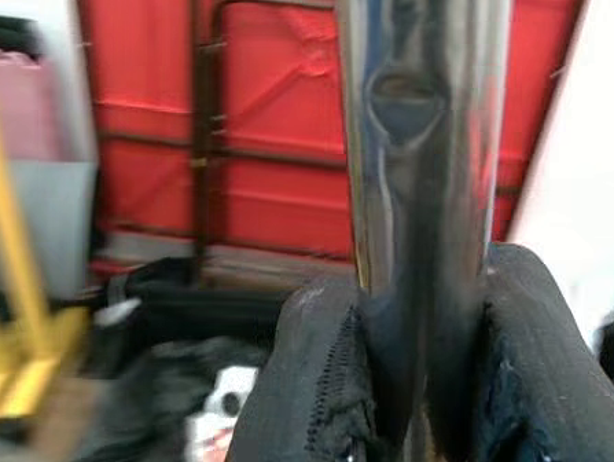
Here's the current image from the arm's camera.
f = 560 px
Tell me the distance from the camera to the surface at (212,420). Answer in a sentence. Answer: As far as I can tell, the surface at (212,420) is 90.6 centimeters from the camera.
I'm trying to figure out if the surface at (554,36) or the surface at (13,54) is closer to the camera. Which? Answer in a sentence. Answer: The nearer to the camera, of the surface at (554,36) and the surface at (13,54), is the surface at (554,36).
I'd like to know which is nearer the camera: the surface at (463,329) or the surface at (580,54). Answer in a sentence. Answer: From the camera's viewpoint, the closer of the surface at (463,329) and the surface at (580,54) is the surface at (463,329).
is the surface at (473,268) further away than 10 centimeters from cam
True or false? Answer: false
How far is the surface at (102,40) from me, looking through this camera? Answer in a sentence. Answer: In camera coordinates, the surface at (102,40) has a depth of 105.3 centimeters.
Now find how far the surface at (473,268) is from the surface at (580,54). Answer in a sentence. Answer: The direct distance between the surface at (580,54) and the surface at (473,268) works out to 111.8 centimeters.
